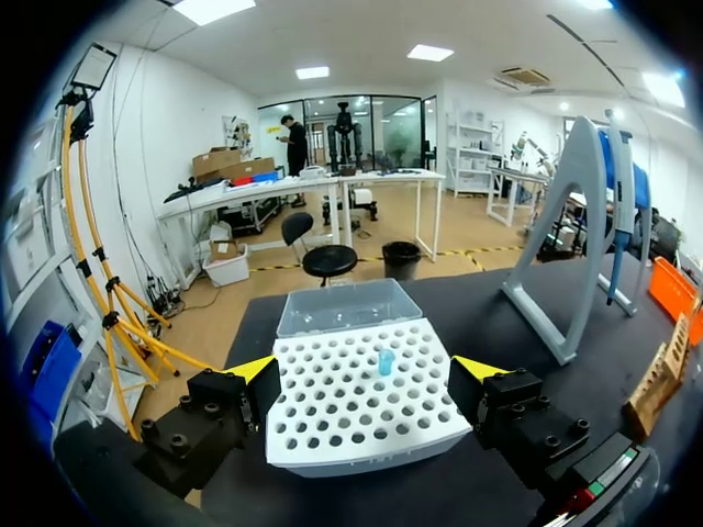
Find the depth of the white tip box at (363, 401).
It's about 13 cm away.
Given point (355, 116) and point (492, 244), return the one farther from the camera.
I think point (355, 116).
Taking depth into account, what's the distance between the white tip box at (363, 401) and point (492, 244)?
Just about 259 cm.
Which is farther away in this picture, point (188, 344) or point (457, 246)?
Point (457, 246) is more distant.
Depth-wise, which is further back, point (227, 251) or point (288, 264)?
My answer is point (288, 264).
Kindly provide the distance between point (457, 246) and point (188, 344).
Roughly 246 cm in a straight line.
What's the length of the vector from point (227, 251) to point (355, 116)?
The distance is about 469 cm.
